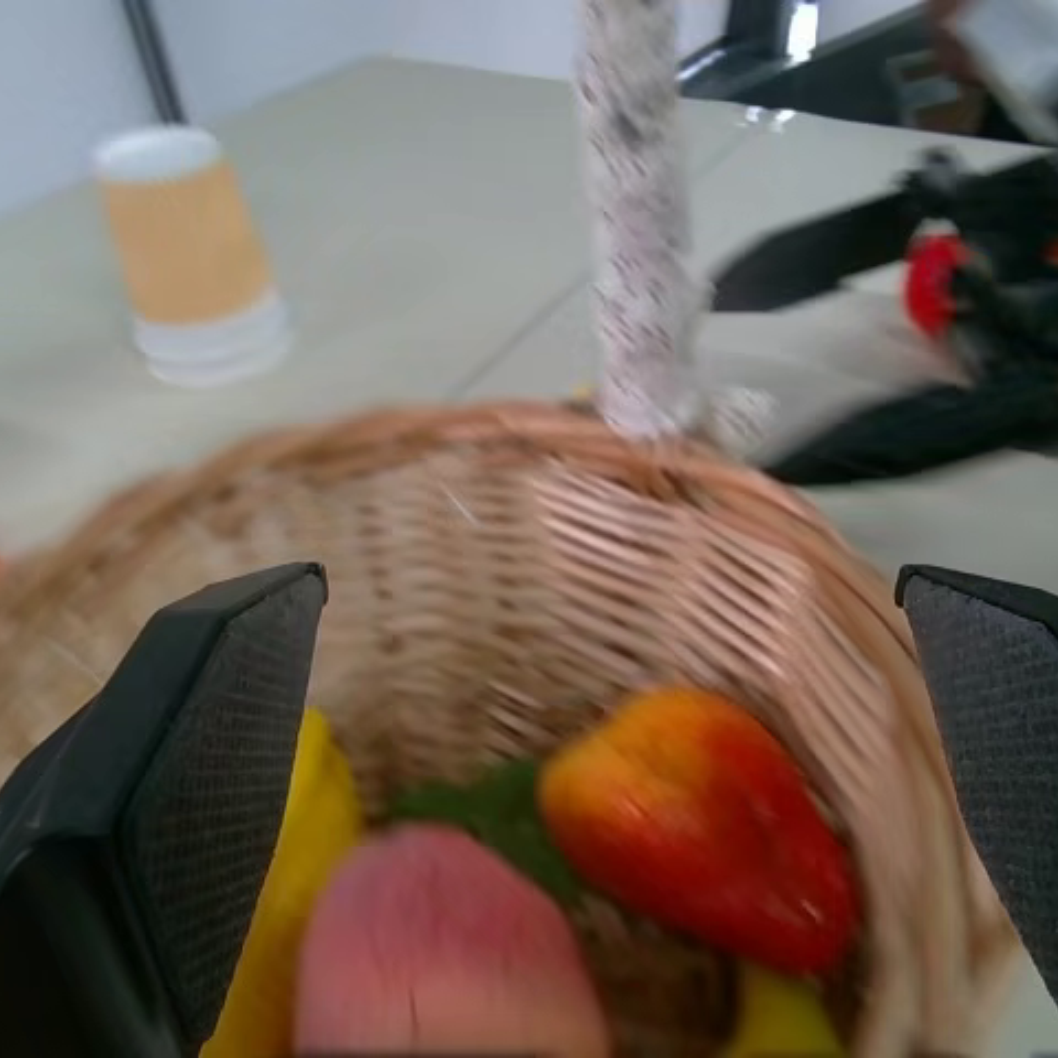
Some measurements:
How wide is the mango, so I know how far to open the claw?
1.9 inches
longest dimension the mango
2.6 inches
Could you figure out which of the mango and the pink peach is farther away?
the mango
